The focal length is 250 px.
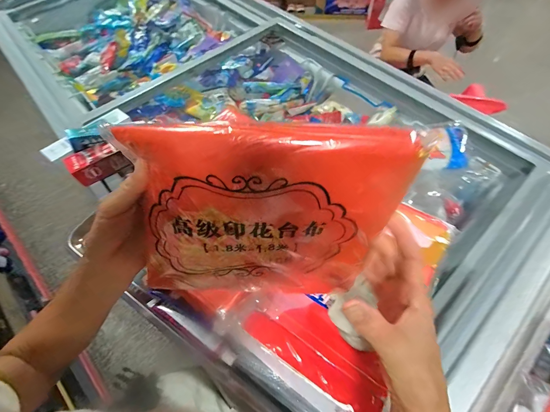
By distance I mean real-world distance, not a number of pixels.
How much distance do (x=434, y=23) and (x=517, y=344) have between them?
4.079 feet

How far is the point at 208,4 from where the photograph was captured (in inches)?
38.40

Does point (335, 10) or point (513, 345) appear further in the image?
point (335, 10)

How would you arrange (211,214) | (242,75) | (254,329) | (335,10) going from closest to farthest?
(211,214), (254,329), (242,75), (335,10)

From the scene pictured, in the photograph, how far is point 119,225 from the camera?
0.736ft

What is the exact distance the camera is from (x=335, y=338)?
13.36 inches

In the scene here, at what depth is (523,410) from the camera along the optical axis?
368mm

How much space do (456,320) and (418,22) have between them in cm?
124.6

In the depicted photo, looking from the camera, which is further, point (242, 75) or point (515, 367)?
point (242, 75)

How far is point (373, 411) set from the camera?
0.298m

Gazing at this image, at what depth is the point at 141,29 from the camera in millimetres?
911

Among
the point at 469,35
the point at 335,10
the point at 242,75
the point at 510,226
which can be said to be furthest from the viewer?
the point at 335,10

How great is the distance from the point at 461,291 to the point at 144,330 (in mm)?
1245

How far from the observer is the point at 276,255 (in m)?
0.231

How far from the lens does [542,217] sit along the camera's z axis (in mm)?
467

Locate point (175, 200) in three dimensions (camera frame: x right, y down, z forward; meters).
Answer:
(-0.077, -0.004, 0.192)

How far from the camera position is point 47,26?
1.088 m

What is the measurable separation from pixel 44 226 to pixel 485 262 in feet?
6.638

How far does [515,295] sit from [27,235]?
2.036 metres

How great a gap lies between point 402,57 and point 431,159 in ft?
2.740

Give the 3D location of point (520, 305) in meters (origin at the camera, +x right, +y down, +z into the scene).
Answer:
(0.423, 0.171, 0.427)

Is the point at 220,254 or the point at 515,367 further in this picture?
the point at 515,367

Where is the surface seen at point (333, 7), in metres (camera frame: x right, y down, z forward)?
(0.477, -1.626, 2.026)
